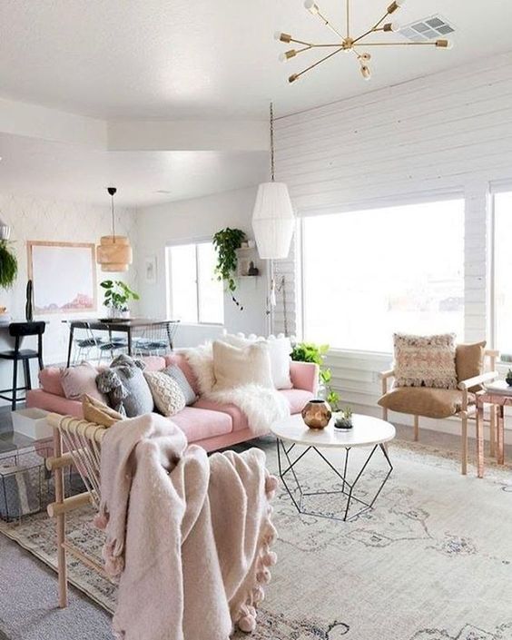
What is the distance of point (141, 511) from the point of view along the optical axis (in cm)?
169

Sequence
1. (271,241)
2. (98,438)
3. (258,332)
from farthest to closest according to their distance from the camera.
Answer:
(258,332), (271,241), (98,438)

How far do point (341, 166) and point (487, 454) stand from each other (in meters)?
3.00

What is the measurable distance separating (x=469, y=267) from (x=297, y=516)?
2.70 m

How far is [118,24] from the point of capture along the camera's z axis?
3.61 meters

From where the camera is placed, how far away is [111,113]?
5.36 m

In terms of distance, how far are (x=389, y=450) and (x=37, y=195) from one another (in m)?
6.21

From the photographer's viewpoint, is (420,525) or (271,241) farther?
(271,241)

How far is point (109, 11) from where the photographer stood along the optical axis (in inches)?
135

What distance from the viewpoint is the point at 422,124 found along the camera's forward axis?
480 centimetres

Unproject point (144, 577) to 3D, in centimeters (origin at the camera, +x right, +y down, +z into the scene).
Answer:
(-35, 81, 170)

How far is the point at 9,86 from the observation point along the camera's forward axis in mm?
4629

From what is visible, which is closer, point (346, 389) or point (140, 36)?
point (140, 36)

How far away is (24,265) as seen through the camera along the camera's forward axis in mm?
7793

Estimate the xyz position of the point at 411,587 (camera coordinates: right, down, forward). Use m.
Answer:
(0.68, 1.18, 2.39)

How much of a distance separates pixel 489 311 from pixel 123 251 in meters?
4.35

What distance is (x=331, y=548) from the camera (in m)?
2.76

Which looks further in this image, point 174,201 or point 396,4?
point 174,201

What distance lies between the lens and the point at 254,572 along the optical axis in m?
2.11

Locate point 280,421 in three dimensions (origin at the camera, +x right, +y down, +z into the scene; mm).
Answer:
(163, 663, 3541)

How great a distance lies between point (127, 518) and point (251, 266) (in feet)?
18.7

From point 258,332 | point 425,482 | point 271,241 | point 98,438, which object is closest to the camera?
point 98,438

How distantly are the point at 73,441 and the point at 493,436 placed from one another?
3.22m
